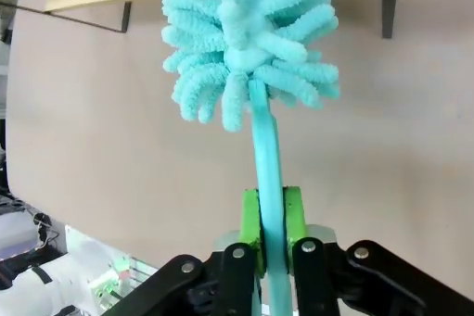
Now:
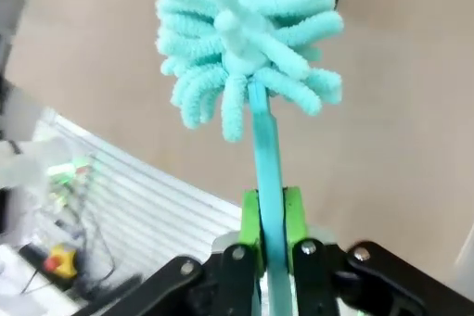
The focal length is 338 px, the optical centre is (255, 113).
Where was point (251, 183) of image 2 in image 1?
hidden
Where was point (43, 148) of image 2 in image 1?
[77, 264]
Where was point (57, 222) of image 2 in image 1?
out of view
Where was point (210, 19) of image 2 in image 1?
moved
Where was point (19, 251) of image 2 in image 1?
out of view
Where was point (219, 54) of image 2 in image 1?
moved
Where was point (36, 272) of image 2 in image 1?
out of view
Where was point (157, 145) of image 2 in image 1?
hidden
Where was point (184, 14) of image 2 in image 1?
moved
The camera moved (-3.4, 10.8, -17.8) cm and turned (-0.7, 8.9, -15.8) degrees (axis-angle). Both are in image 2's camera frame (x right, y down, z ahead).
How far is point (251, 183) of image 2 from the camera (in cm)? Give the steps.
Same point in image 1: hidden, so can't triangulate
Estimated depth ≈ 58.8 cm
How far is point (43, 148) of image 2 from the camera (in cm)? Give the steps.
Same point in image 1: (77, 264)
Lens distortion: too large to triangulate
Estimated depth ≈ 74.5 cm
